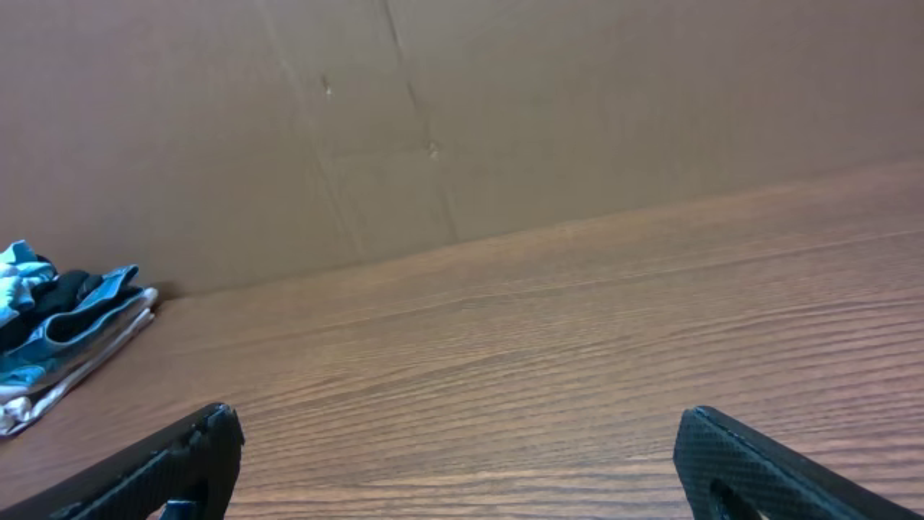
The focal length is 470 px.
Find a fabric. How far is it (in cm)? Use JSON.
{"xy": [65, 332], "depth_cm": 55.1}
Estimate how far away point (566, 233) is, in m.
0.590
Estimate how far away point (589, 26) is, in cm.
50.9
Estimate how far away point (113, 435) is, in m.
0.454
